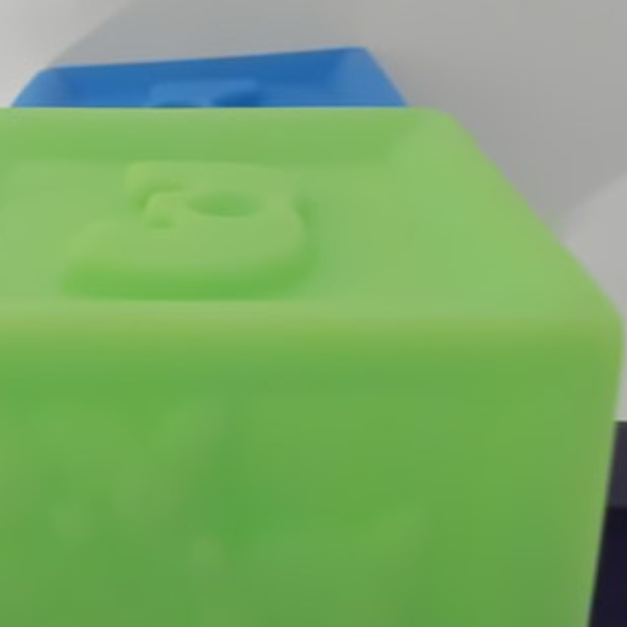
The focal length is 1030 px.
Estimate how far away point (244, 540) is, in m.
0.08
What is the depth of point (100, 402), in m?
0.07
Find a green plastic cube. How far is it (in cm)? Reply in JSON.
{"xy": [183, 382], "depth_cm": 7.2}
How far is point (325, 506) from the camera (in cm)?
7.5
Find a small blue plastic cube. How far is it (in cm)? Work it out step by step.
Location: (327, 78)
Opposite edges: (35, 77), (386, 77)
Size in the image = 386 - 35 = 351 px
Actual size ≈ 5.5 cm
Distance = focal length × actual size / size in the image = 1030 × 5.5 / 351 = 16.1 cm
